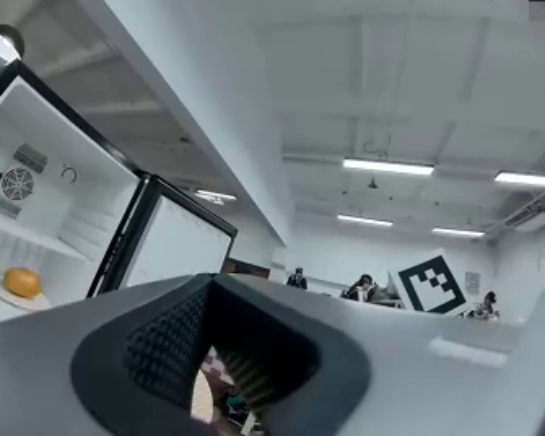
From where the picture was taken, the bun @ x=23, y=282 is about 1.3 ft away.
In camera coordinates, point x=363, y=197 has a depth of 19.1 ft.
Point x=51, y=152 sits 1.5 ft from the camera.
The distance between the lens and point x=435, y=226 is 21.0 ft.
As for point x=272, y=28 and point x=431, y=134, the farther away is point x=431, y=134.
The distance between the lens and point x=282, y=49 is 8.6 ft.
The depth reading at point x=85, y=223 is 1.7 ft.
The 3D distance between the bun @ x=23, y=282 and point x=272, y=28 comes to 10.2 ft.
